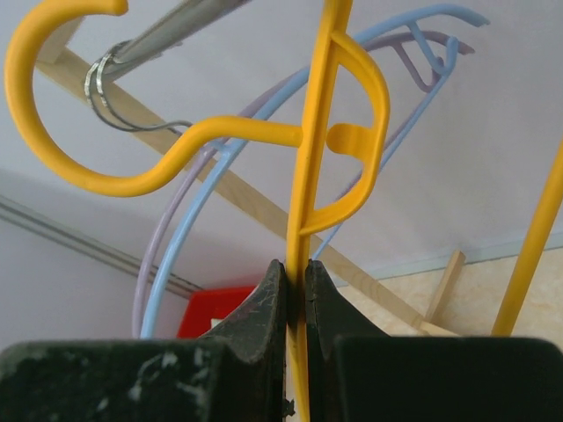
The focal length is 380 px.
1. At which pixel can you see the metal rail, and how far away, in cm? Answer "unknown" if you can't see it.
column 168, row 31, 13.7cm
